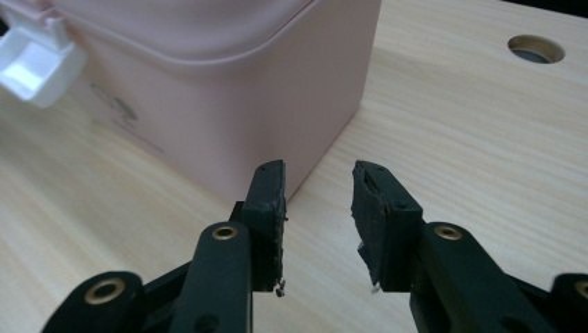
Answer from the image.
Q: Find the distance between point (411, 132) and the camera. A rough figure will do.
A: 10 inches, roughly.
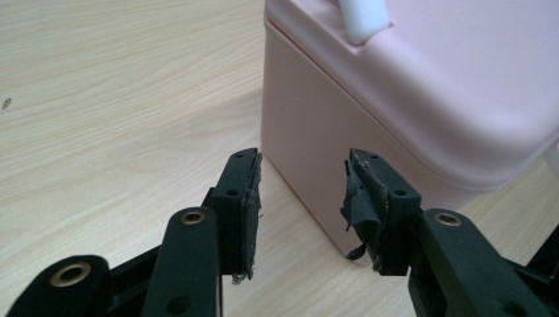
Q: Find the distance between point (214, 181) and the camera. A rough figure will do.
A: 10 inches, roughly.
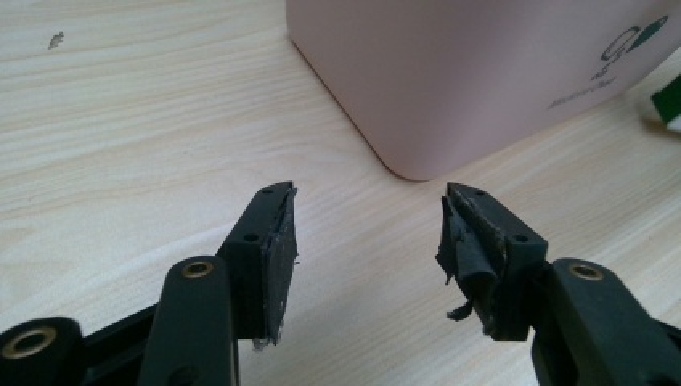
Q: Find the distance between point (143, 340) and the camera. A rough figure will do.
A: 3 inches, roughly.
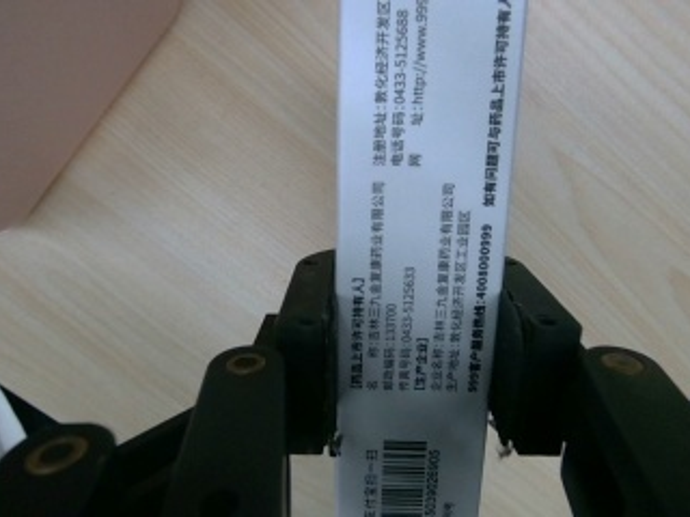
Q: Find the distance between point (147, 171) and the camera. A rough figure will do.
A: 8 inches, roughly.
